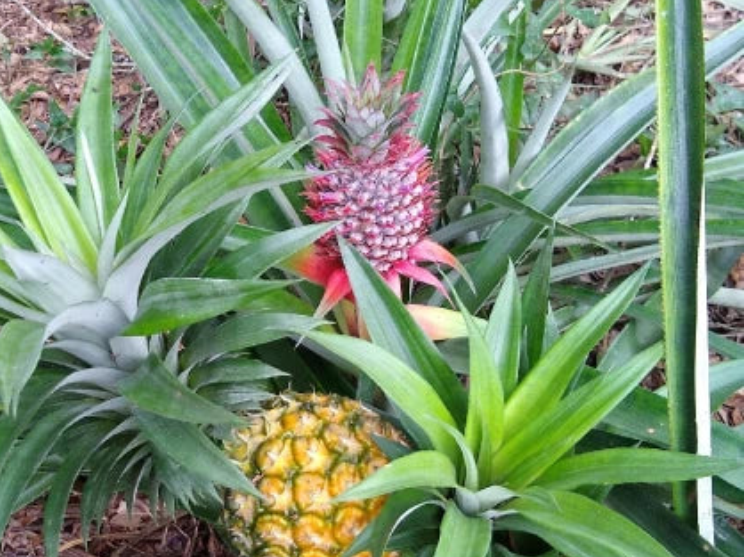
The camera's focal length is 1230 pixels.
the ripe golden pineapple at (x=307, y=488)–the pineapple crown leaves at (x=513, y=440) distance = 145 mm
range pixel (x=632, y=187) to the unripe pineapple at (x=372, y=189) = 221 mm
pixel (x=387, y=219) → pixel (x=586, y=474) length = 198 mm
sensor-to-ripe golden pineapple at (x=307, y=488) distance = 739 mm
